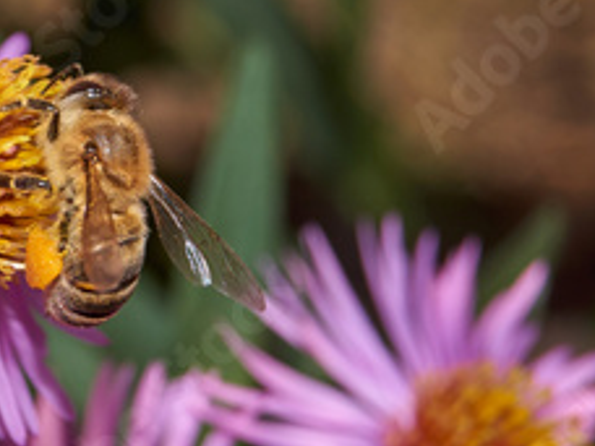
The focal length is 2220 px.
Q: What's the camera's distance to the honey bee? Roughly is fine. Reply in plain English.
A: Around 113 millimeters.
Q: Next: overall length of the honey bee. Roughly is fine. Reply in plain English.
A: 15 millimeters or so.
